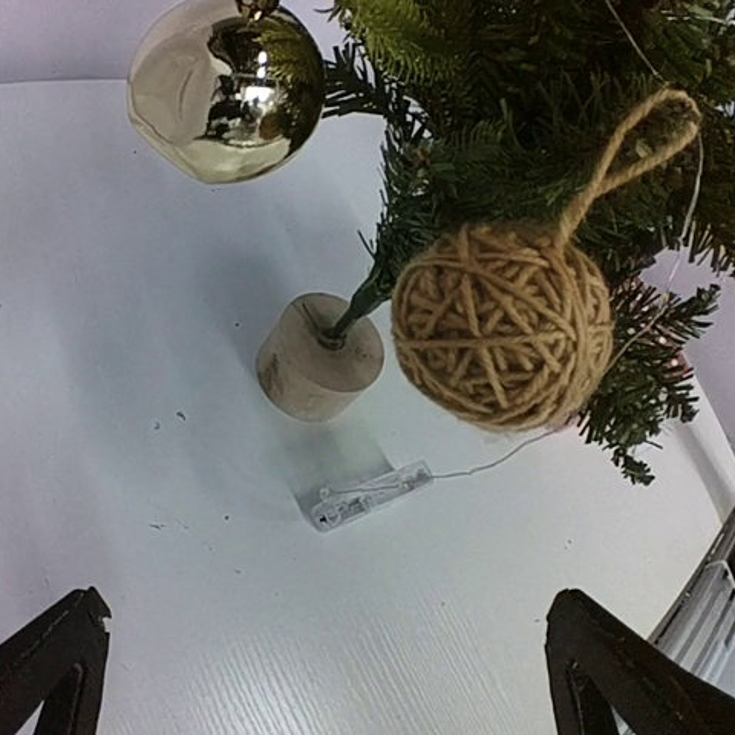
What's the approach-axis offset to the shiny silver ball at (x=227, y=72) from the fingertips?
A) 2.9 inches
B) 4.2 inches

A)

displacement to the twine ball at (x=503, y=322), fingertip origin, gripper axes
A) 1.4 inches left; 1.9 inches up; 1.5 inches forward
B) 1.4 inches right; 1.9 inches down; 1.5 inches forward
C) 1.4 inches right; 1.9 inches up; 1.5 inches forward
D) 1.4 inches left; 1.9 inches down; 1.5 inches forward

C)

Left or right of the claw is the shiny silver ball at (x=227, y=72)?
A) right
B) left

B)

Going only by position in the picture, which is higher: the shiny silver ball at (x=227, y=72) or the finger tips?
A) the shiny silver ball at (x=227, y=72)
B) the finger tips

A)

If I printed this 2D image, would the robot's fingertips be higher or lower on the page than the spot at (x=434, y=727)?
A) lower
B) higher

B)

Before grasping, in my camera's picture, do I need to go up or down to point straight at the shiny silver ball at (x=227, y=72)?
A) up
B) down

A)

